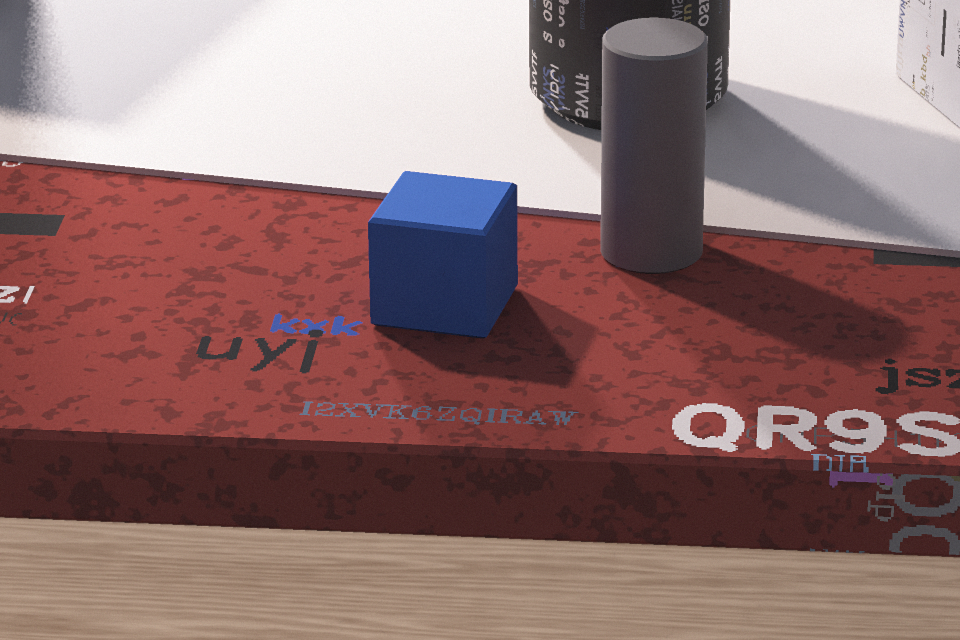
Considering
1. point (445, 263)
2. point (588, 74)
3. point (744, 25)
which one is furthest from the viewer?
point (744, 25)

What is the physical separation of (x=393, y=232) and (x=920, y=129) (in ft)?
0.68

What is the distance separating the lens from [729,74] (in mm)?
1117

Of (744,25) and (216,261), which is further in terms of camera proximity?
(744,25)

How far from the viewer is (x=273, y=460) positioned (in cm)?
91.2

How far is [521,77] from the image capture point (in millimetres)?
1116

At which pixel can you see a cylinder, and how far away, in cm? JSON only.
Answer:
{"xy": [653, 144], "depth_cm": 97.5}

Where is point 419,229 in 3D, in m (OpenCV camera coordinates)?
(-0.017, -0.025, 0.949)

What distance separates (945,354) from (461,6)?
28.3 cm

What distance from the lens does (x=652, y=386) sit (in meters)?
0.94

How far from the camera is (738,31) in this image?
1149 millimetres

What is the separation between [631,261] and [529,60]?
0.12 metres

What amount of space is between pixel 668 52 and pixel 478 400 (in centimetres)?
11.6

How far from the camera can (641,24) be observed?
984 millimetres

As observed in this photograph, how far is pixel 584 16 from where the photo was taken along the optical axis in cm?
105.7

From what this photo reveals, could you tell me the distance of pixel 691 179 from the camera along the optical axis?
0.98 m

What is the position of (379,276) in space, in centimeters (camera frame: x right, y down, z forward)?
(-2.8, -1.2, 95.9)

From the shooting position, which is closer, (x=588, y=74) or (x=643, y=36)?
(x=643, y=36)
